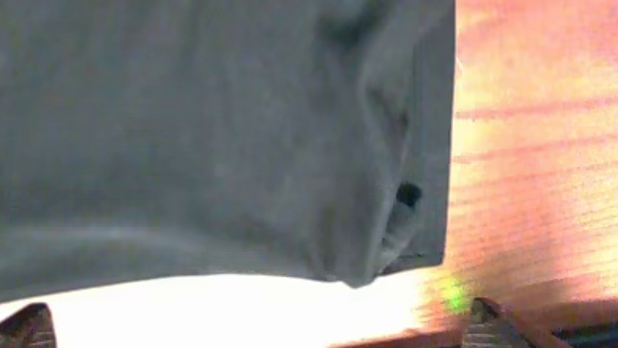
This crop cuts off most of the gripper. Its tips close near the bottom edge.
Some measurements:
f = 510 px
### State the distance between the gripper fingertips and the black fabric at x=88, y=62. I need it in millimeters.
177

